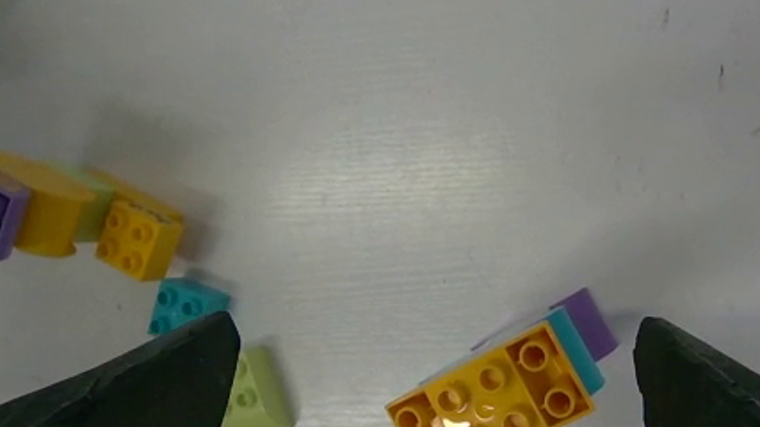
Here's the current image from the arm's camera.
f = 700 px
Q1. How far does the TCP still need to travel forward to reach the level of the small teal brick at (184, 301)? Answer in mm.
A1. 128

Q2. What left-right shift would put the TCP in line with the small teal brick at (184, 301)? Answer in mm. Use signs: + is right.
A2. -138

Q3. Along the tool's pointing axis, how far past the tip is the lime green brick at (258, 413)? Answer in mm.
A3. 80

Q4. left or right of the jaws: the lime green brick at (258, 413)
A4. left

